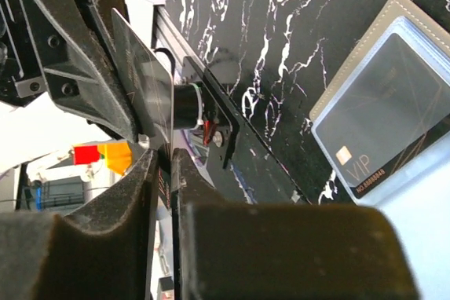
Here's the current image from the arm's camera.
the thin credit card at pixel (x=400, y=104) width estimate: 5.2 cm
